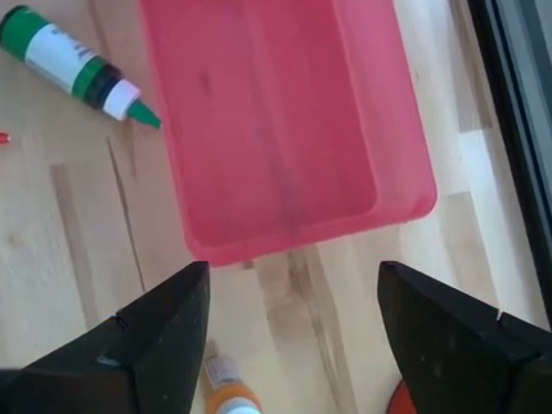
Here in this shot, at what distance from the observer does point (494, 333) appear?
7.1 centimetres

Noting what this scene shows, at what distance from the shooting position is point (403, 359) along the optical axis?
10.1 centimetres

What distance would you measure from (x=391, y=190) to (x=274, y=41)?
165 mm

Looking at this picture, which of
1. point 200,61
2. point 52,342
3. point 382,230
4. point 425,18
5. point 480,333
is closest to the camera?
point 480,333

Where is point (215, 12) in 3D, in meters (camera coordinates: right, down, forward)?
(-0.051, -0.162, 0.349)

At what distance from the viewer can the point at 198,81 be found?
338mm

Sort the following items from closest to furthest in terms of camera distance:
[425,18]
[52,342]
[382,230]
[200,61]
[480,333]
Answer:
1. [480,333]
2. [52,342]
3. [200,61]
4. [382,230]
5. [425,18]

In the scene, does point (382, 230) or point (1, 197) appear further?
point (382, 230)

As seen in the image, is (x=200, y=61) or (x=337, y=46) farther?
(x=337, y=46)

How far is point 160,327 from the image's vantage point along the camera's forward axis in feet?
0.226

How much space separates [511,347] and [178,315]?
0.055 m

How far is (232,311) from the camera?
0.326m

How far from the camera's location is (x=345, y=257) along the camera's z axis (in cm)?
35.7

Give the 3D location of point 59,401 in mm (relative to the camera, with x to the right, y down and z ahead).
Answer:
(-20, 18, 38)

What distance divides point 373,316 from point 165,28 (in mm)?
294

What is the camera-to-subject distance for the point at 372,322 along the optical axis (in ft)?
1.174

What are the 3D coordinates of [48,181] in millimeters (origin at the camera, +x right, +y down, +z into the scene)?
(-166, -18, 299)

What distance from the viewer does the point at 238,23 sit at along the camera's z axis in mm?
353

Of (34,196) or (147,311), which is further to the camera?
(34,196)

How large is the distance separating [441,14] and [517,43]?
3.09 inches

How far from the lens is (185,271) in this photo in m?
0.097

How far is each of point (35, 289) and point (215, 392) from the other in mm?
149

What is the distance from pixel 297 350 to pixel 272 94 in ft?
0.697
